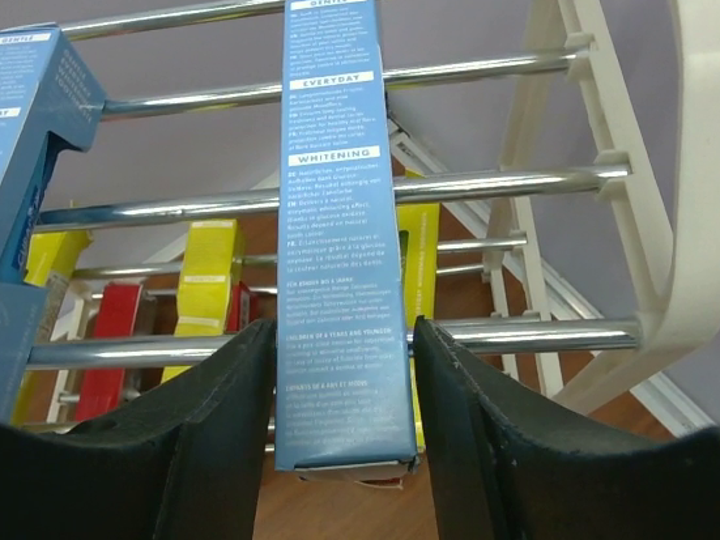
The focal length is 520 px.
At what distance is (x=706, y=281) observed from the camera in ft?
0.432

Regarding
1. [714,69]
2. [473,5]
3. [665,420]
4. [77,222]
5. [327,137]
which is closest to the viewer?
[714,69]

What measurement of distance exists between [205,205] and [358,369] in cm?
10.2

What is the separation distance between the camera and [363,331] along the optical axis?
12.8 centimetres

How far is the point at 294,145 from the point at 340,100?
0.073 ft

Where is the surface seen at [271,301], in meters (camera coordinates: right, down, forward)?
(-0.098, 0.034, 0.562)

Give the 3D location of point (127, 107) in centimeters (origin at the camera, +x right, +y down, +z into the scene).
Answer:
(-10.3, -7.1, 22.2)

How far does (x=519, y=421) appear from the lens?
0.250 feet

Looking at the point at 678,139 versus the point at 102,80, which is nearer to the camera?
the point at 678,139

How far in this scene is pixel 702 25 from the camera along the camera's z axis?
4.77 inches

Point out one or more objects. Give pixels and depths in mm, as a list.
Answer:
- light blue toothpaste (335, 143): 156 mm
- shelf (716, 143): 124 mm

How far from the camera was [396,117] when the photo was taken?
683 mm

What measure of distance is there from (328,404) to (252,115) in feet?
1.684

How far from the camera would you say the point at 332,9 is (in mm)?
182

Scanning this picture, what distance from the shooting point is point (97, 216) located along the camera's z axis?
0.200 metres

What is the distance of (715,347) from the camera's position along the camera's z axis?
43.4 centimetres

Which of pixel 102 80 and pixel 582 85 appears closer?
pixel 582 85
